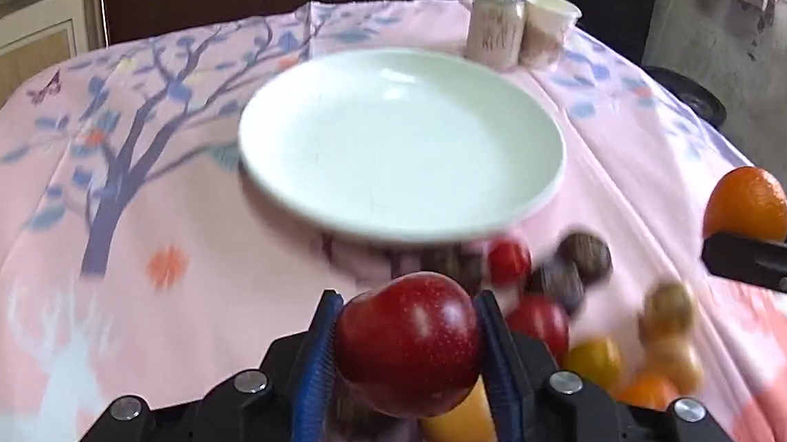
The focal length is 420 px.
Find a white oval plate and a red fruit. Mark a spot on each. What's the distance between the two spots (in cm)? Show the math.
White oval plate: pixel (411, 147), depth: about 34.8 cm
Red fruit: pixel (406, 346), depth: about 9.2 cm
Difference in the image plane: about 7.6 cm
Depth difference = 34.8 - 9.2 = 25.6 cm
Total distance = sqrt(difference in the image plane^2 + depth difference^2) = sqrt(7.6^2 + 25.6^2) = 26.7 cm
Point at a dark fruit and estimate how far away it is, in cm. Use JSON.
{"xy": [578, 246], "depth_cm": 26.0}
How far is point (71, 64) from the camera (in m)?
0.440
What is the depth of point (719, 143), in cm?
40.0
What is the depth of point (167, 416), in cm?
6.8
